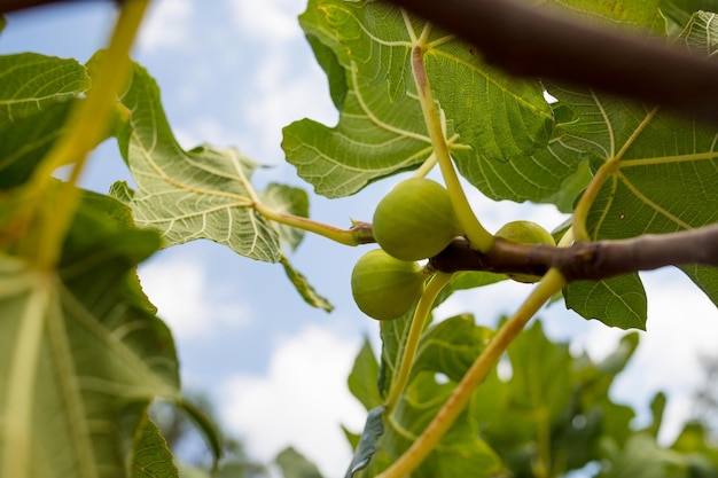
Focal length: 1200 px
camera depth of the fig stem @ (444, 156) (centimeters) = 36.6
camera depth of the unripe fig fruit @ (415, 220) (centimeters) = 35.7
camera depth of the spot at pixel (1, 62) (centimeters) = 35.8
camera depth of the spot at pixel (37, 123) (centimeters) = 31.2
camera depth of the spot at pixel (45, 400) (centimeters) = 28.3
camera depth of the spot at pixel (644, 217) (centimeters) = 41.7
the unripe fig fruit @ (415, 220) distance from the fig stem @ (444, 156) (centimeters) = 2.4
